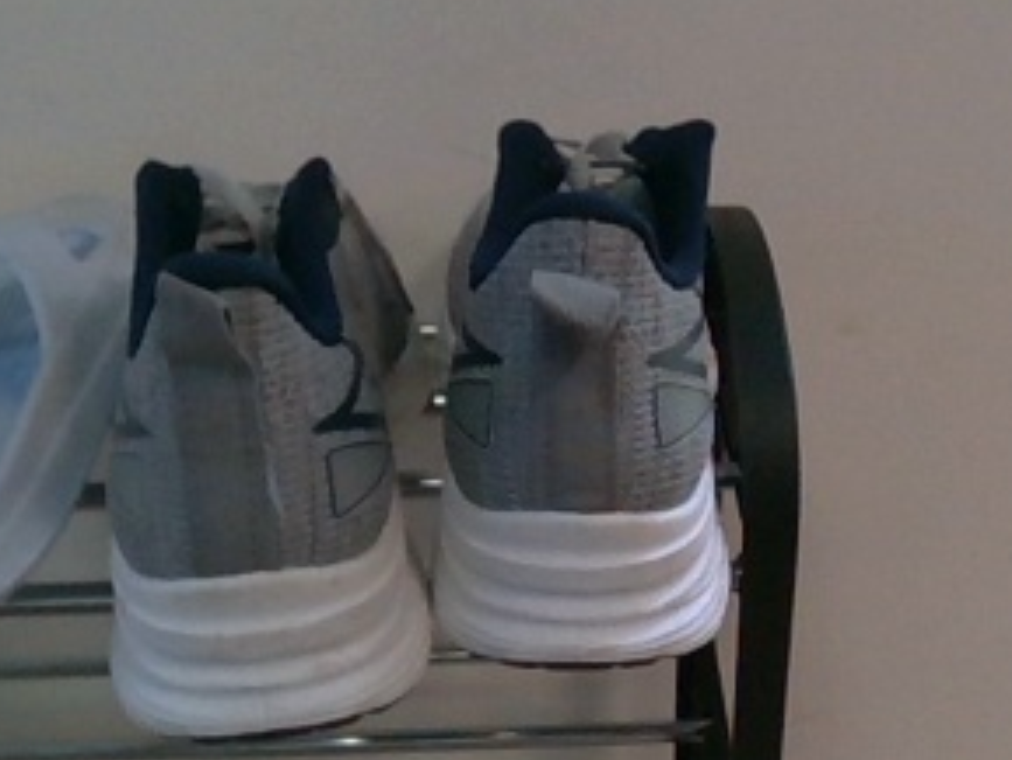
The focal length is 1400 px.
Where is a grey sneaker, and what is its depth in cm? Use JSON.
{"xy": [260, 572], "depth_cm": 33.7}
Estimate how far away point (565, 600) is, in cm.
33.9
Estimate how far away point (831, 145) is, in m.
0.529
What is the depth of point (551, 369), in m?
0.327
